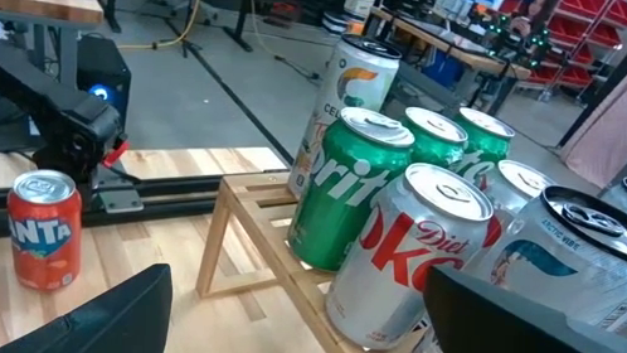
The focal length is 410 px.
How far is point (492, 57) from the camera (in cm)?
287.3
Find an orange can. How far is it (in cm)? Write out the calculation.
Pixel: (45, 245)
Edges: (44, 169), (44, 290)
Size in the image = 290 − 169 = 121 px
True size ≈ 12.7 cm
Depth = focal length × true size / size in the image = 410 × 12.7 / 121 = 43.0 cm
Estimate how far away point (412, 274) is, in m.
0.236
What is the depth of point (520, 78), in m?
2.946
